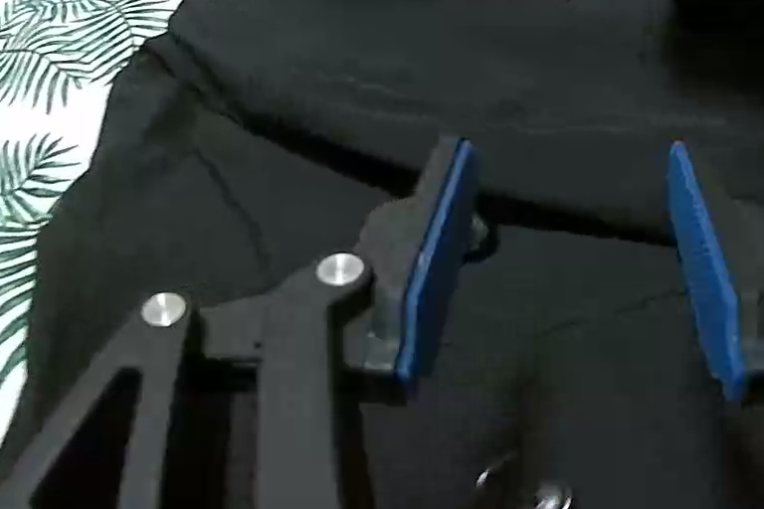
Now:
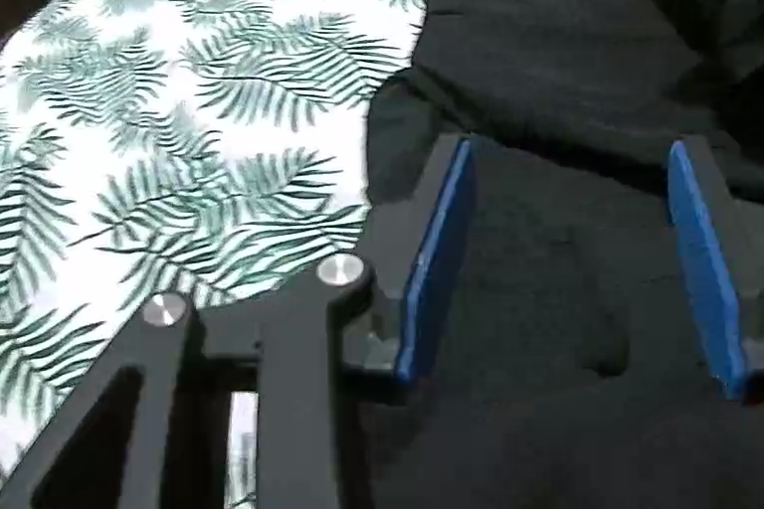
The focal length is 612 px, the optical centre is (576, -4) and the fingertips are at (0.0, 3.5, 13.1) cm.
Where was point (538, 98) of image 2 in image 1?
[295, 74]
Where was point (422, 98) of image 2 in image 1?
[169, 73]
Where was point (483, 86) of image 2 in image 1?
[234, 58]
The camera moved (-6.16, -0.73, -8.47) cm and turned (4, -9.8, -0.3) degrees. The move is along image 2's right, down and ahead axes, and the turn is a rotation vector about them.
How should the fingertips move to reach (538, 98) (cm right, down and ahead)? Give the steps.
Same point in image 1: (295, 74)
Lens distortion: too large to triangulate
Depth ≈ 35.5 cm
Right of the camera = (x - centre x) · depth / focal length = (538 - 576) · 35.5 / 612 = -2.2 cm
Down from the camera = (y - centre y) · depth / focal length = (98 - (-4)) · 35.5 / 612 = 5.9 cm
From the fingertips = (right, down, depth) - fingertips = (-2.2, 5.9, 35.5) - (0.0, 3.5, 13.1) = (-2.2, 2.4, 22.4) cm
Is that point where the fingertips would close? no
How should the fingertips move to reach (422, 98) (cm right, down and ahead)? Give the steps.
Same point in image 1: (169, 73)
Lens distortion: too large to triangulate
Depth ≈ 36.3 cm
Right of the camera ≈ -9.4 cm
Down from the camera ≈ 6.3 cm
From the fingertips = (right, down, depth) - fingertips = (-9.4, 6.3, 36.3) - (0.0, 3.5, 13.1) = (-9.4, 2.8, 23.2) cm
Is that point where the fingertips would close? no
